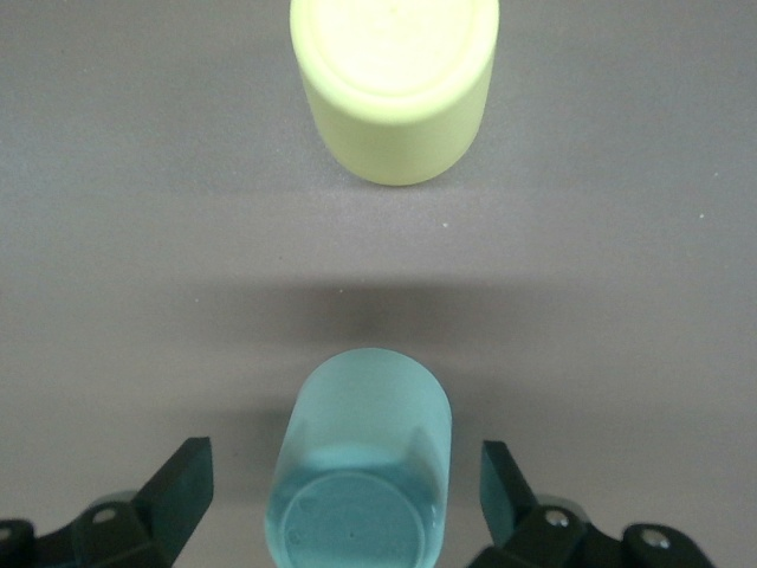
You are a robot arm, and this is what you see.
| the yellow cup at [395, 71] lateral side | right |
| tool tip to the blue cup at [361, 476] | 3.2 centimetres |
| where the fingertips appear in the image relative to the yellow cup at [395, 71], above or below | below |
